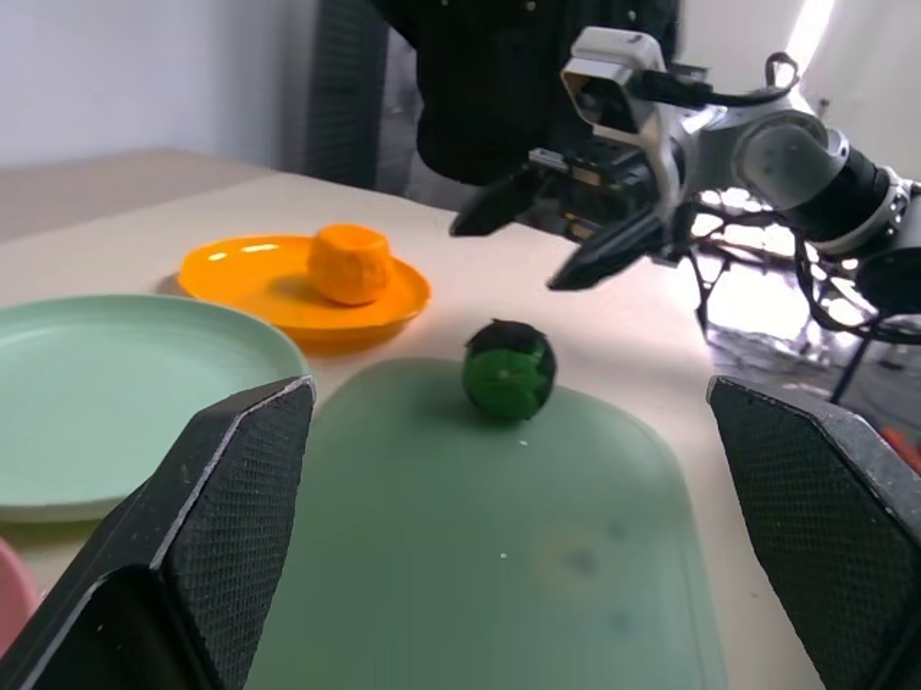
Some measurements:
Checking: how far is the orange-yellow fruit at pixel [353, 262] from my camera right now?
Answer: Around 43 centimeters.
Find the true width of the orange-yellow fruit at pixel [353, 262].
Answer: Around 7 centimeters.
